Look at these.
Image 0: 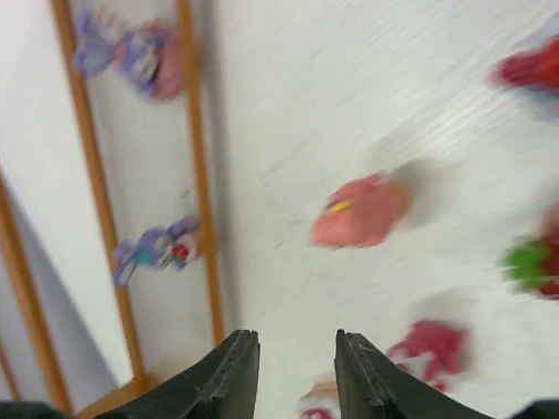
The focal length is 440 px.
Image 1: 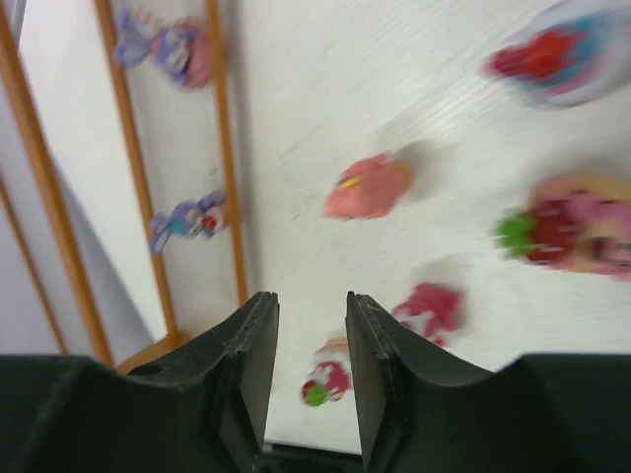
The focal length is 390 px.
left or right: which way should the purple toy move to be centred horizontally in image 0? Right
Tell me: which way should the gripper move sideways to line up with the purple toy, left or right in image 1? Left
